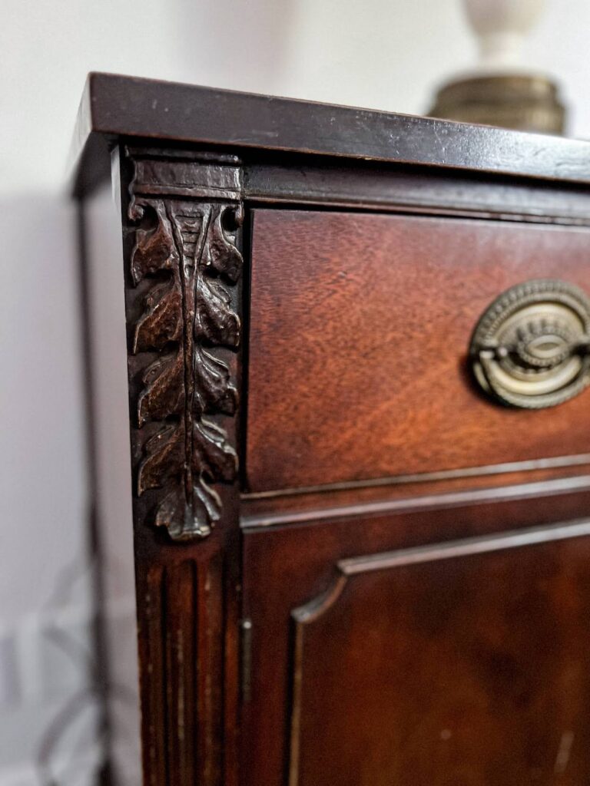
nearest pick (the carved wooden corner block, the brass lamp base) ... The carved wooden corner block.
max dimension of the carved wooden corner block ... 7.9 in.
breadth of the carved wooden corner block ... 2.2 in.
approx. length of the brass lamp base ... 4.2 in.
